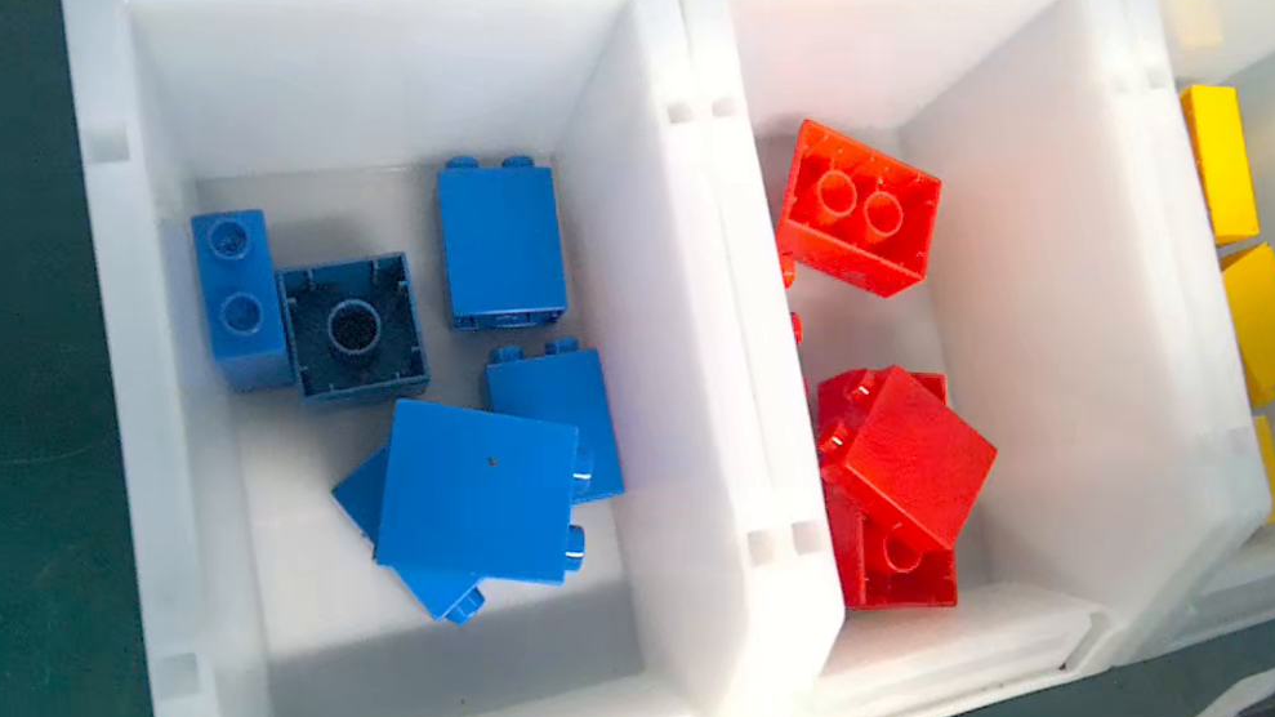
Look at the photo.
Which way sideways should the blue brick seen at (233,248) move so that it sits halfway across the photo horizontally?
right
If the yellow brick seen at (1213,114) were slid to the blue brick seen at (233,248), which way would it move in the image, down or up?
down
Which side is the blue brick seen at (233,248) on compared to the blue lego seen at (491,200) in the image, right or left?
left
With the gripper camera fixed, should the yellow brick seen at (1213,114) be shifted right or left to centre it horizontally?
left
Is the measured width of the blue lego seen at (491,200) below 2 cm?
Nope
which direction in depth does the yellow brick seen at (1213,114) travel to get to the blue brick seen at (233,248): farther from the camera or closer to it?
closer
